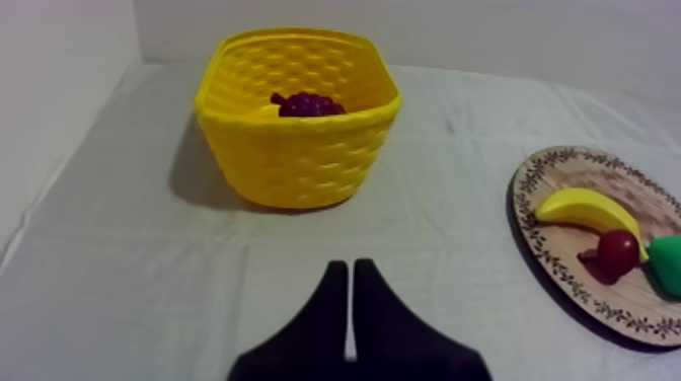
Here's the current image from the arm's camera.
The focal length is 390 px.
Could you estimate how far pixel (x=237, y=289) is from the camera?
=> 32.3 centimeters, roughly.
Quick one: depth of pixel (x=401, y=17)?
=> 62.5 centimeters.
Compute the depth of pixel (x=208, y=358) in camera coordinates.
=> I'd say 27.2 centimeters.
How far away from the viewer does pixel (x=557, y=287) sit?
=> 33.6 centimeters.
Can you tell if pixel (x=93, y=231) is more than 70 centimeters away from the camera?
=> No.
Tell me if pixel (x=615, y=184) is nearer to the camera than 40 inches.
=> Yes.
